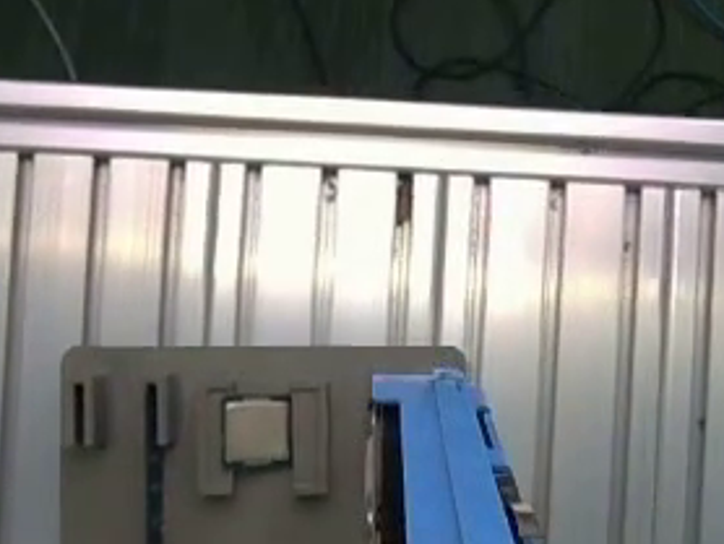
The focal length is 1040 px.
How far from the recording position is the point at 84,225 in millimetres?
550

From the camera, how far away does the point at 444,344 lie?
0.540 m

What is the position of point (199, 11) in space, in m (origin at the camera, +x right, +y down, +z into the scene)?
(-0.220, -0.351, 1.450)

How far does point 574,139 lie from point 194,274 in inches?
8.36

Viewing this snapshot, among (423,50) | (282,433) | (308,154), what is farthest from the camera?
(423,50)

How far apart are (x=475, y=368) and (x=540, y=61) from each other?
3.194ft

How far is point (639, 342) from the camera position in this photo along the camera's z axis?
0.539 meters

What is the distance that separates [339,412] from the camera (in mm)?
526

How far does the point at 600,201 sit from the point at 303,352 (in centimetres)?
17.5

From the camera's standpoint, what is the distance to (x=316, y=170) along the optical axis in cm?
55.2

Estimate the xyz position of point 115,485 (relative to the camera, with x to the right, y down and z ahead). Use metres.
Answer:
(-0.125, 0.109, 0.523)

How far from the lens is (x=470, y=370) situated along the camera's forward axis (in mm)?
539

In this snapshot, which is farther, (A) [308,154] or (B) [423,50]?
(B) [423,50]

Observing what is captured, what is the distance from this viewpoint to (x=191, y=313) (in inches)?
21.39

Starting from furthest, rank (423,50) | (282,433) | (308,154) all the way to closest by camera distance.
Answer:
(423,50)
(308,154)
(282,433)

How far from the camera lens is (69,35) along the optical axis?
145.1 centimetres

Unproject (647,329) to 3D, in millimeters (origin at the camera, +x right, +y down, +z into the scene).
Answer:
(150, 30, 540)

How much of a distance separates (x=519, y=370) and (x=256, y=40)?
100.2 cm

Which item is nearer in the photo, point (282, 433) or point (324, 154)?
point (282, 433)

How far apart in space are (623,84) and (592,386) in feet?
3.191

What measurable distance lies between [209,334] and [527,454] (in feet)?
0.581

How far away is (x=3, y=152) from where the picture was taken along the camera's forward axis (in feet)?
1.826

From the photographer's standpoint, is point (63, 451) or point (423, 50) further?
point (423, 50)
